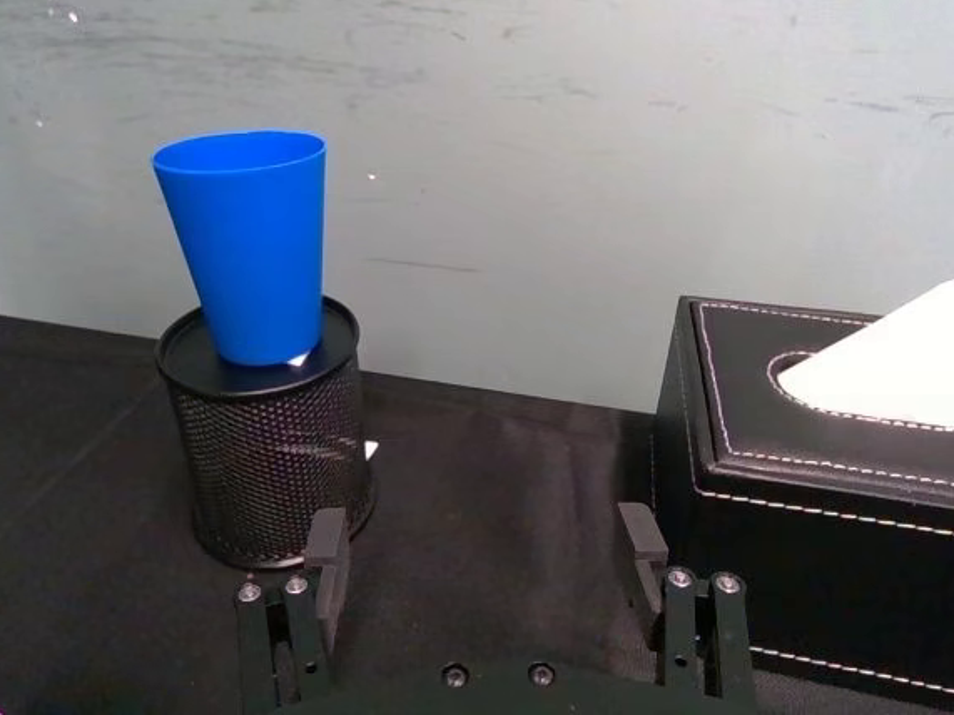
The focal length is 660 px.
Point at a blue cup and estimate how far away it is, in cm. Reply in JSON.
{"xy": [243, 192], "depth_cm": 21.8}
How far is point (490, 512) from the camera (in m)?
0.322
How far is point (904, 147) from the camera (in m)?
0.513
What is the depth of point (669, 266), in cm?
61.5
